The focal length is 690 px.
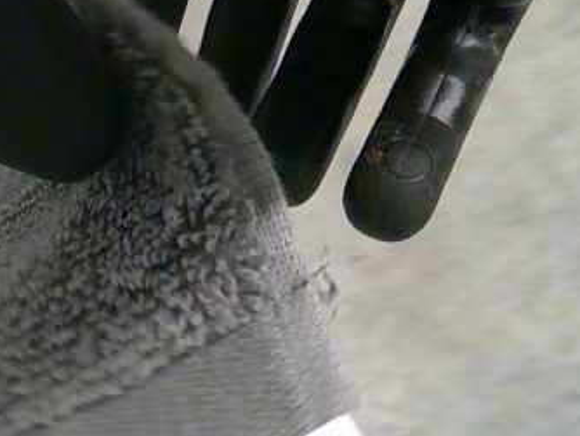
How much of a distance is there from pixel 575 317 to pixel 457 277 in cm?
10.4

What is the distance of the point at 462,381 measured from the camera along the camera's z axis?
0.700 metres

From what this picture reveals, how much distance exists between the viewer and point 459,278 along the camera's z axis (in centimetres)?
68.0

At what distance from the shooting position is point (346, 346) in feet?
2.392

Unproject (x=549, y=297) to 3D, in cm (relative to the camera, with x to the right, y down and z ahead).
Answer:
(23.1, 7.2, 65.9)

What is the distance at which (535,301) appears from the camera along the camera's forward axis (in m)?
0.664

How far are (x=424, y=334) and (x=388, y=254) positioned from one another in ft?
0.285

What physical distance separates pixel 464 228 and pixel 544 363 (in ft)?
0.476

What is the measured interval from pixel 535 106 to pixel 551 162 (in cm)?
5.0

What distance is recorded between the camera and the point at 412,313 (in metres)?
0.700

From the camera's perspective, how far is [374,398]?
2.403ft

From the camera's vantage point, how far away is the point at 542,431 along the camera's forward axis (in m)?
0.689

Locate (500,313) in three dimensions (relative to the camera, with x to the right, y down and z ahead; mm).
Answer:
(194, 89, 675)

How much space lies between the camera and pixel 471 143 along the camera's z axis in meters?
0.649

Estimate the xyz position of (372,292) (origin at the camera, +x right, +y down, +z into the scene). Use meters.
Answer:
(0.080, 0.075, 0.708)

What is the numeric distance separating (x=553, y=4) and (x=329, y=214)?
267 millimetres

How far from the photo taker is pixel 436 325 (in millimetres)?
696
